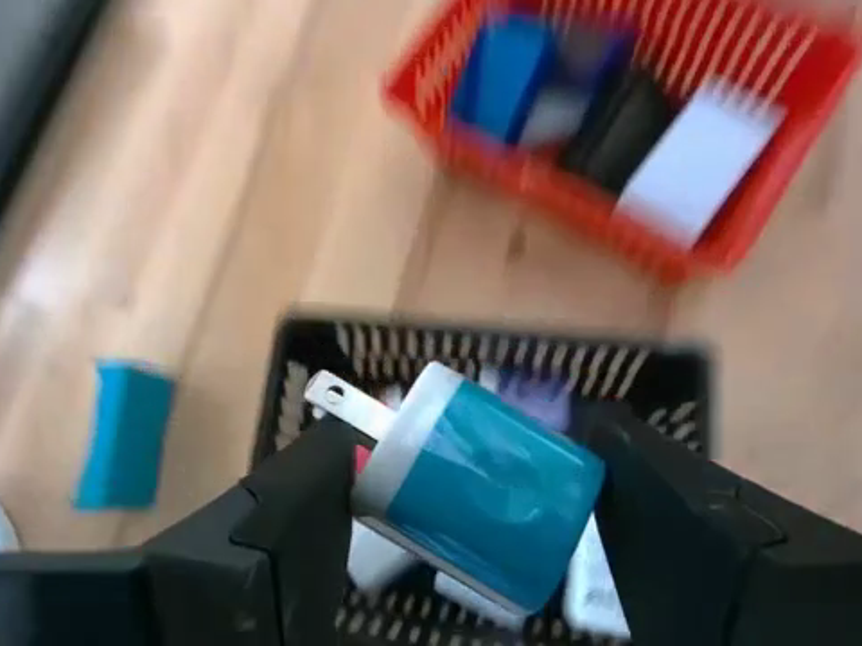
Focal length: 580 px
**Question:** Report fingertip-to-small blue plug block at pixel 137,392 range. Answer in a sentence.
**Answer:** The small blue plug block at pixel 137,392 is located 19.9 centimetres from the end effector's fingertips.

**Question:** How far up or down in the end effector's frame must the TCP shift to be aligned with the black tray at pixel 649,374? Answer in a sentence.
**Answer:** The up/down offset of the black tray at pixel 649,374 from the tool axis, in the end effector's frame, is 3.1 centimetres down.

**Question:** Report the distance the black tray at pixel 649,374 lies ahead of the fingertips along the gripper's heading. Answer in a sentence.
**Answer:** The along-axis distance from the fingertips to the black tray works out to 9.2 centimetres.

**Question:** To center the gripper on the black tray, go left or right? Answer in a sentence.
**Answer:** For alignment with the black tray, the direction of travel is right.

